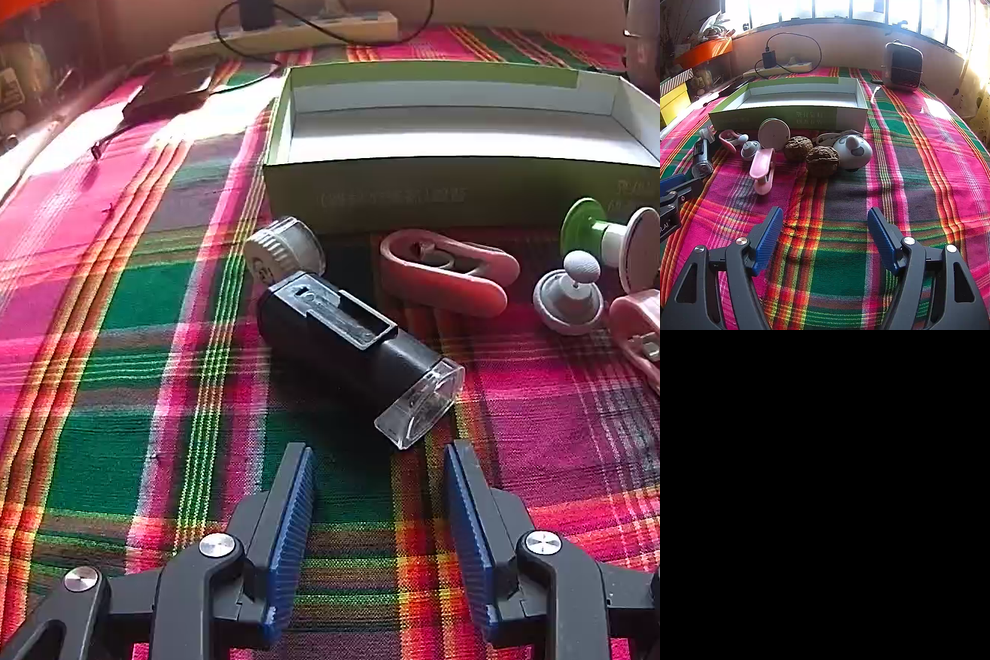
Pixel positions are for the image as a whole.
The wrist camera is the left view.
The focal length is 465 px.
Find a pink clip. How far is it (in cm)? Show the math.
Location: (445, 271)
Edge pixels: (380, 256), (506, 289)
Apparent size = sqrt((506 - 380)^2 + (289 - 256)^2) = 130 px
True size ≈ 4.5 cm
Depth = focal length * true size / apparent size = 465 * 4.5 / 130 = 16.1 cm
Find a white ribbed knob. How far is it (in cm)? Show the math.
Location: (281, 250)
Edge pixels: (246, 258), (319, 242)
Apparent size = sqrt((319 - 246)^2 + (258 - 242)^2) = 75 px
True size ≈ 2.7 cm
Depth = focal length * true size / apparent size = 465 * 2.7 / 75 = 16.7 cm
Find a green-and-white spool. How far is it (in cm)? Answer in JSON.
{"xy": [611, 237], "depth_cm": 15.0}
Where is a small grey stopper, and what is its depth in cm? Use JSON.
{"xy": [567, 293], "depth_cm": 14.6}
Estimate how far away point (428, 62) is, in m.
0.267
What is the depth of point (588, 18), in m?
0.502
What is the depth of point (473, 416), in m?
0.138
